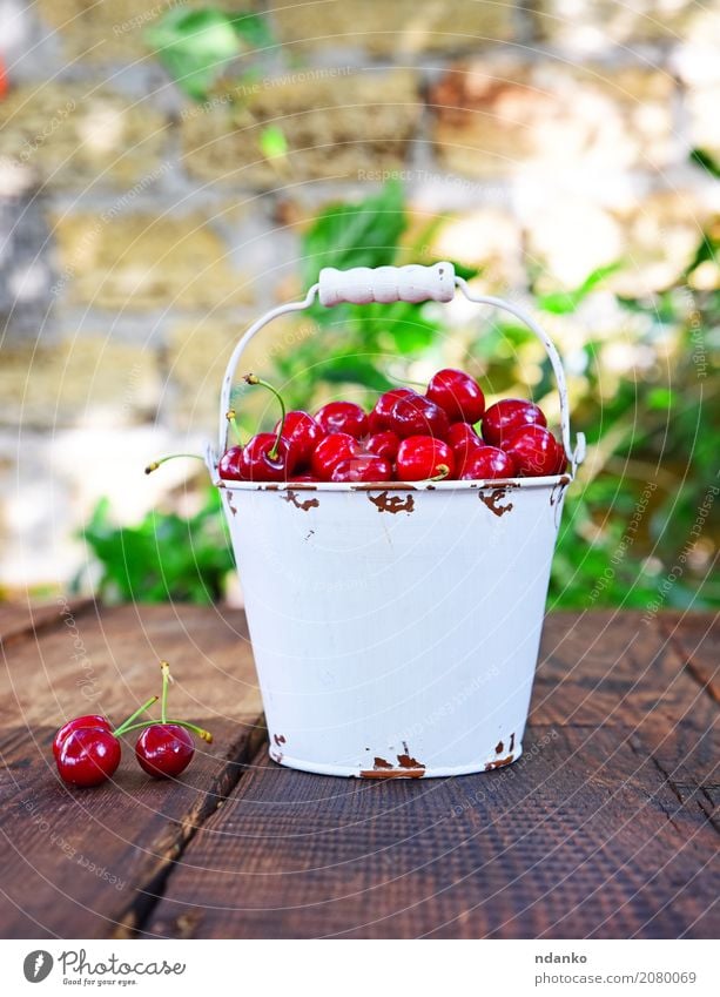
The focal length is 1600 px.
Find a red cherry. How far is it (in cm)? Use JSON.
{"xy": [88, 756], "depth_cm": 55.8}
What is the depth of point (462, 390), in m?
0.605
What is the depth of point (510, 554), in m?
0.570
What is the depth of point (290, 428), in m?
0.588
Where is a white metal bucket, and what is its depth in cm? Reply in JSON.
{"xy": [395, 594], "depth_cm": 56.3}
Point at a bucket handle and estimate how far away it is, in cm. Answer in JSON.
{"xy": [388, 294], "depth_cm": 59.1}
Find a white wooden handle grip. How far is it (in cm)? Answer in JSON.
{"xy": [387, 284], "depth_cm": 58.9}
